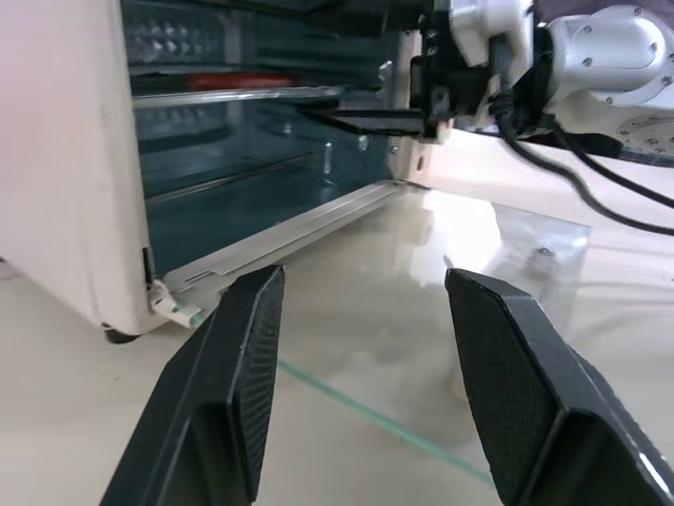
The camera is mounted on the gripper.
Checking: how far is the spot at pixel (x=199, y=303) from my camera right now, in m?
~0.201 m

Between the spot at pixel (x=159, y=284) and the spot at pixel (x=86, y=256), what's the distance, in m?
~0.035 m

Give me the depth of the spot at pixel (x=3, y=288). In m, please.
~0.270 m

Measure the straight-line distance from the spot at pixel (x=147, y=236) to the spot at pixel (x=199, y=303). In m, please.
~0.040 m

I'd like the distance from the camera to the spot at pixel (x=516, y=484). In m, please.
~0.066 m

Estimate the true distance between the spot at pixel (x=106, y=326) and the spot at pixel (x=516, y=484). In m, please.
~0.200 m

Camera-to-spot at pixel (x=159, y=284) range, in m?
~0.195 m

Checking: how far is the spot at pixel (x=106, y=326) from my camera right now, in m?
~0.205 m

